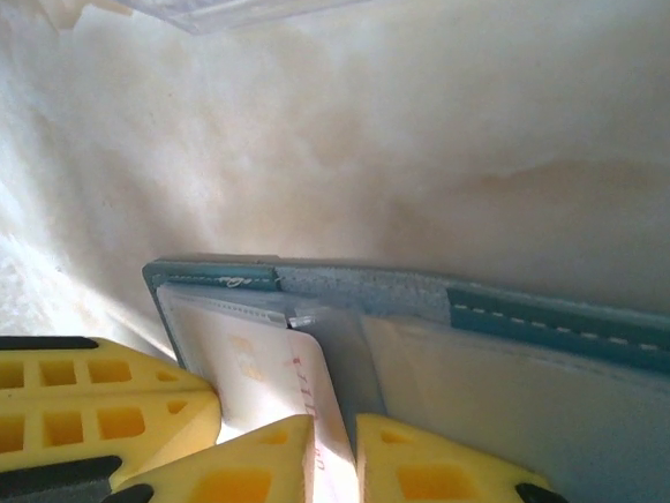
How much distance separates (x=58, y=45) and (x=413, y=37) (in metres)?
0.102

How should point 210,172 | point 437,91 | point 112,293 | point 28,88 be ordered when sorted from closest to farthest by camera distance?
point 437,91 < point 210,172 < point 28,88 < point 112,293

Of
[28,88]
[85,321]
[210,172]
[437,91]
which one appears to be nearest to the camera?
[437,91]

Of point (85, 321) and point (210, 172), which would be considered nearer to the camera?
point (210, 172)

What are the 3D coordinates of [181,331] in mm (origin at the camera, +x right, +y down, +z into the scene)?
(-43, 23, 127)

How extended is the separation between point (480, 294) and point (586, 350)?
0.016 meters

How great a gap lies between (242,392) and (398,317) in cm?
5.5

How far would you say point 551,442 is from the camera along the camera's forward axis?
0.066 metres

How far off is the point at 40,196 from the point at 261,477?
15.0 cm

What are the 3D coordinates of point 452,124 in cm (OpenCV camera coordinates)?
(1.6, -1.8, 6.3)

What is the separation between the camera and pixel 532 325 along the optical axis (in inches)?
2.56

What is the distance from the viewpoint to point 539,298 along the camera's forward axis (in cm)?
6.5

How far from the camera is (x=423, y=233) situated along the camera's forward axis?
7.4 cm

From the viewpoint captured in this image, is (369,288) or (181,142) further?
(181,142)

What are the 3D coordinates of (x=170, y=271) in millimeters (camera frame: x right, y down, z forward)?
(-46, 6, 126)

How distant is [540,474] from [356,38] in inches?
2.81

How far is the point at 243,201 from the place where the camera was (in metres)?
0.098

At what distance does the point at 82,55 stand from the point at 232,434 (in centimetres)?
10.8

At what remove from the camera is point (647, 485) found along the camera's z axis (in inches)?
2.32

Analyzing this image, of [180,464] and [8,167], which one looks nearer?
[180,464]

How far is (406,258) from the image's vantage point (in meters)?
0.078

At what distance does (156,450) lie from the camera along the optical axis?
3.94 inches

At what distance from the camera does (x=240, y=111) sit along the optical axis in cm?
8.7
